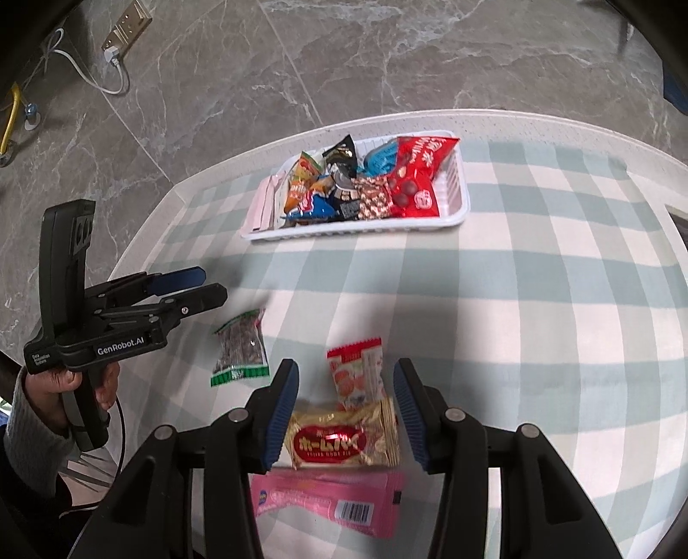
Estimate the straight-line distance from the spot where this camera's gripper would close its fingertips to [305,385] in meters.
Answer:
0.10

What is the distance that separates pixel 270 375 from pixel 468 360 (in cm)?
17.3

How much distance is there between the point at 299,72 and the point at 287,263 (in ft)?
0.98

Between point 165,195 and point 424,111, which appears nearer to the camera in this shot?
point 424,111

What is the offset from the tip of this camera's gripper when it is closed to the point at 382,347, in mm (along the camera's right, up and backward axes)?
(27, -2, -64)

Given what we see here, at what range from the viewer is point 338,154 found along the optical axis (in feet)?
1.01

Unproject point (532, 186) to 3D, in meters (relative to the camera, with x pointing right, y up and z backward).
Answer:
(0.227, 0.133, -0.239)

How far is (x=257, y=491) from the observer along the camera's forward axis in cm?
15.2

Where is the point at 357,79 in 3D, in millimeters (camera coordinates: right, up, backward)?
(18, 311, -283)

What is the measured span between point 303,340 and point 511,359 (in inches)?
7.01

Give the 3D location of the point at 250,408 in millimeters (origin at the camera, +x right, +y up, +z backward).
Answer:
(-33, -39, -81)

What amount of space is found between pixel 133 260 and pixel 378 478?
652 mm

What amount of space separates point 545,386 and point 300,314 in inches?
8.94

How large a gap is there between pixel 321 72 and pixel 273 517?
526mm

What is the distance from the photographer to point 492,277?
205 mm

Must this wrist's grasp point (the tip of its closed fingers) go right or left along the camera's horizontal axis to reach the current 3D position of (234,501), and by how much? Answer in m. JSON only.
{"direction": "left", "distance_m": 0.026}

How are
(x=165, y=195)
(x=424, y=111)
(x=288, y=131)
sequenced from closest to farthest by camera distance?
1. (x=424, y=111)
2. (x=288, y=131)
3. (x=165, y=195)

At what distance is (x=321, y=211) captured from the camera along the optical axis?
0.27 meters

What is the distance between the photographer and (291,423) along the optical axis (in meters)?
0.17

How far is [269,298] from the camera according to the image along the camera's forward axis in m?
0.28

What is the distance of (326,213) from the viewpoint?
0.27m

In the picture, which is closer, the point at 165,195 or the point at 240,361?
the point at 240,361

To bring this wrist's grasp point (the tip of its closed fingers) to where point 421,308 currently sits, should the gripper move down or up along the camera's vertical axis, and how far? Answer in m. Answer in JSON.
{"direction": "up", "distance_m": 0.027}

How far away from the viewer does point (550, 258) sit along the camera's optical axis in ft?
0.63

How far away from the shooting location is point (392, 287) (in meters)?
0.23

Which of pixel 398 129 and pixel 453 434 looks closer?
pixel 453 434

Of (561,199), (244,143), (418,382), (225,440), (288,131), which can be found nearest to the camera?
(225,440)
